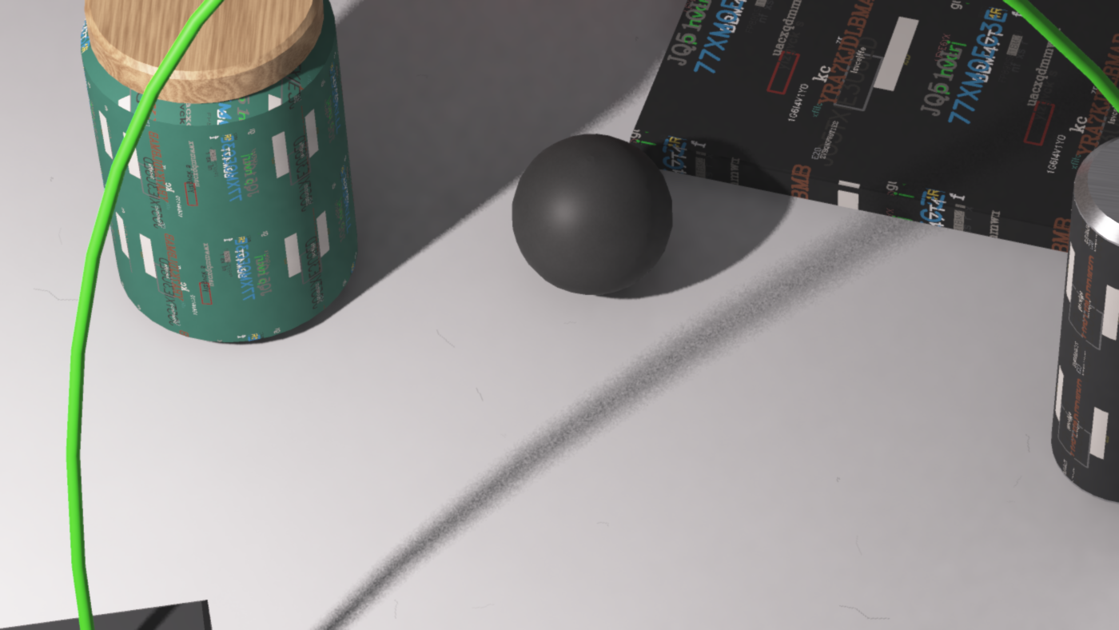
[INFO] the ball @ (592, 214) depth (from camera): 1.41 m.
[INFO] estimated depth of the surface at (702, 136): 1.48 m.
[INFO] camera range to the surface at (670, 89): 1.50 m.
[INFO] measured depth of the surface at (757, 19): 1.52 m.
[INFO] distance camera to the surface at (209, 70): 1.34 m.
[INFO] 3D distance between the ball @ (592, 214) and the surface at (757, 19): 0.15 m.
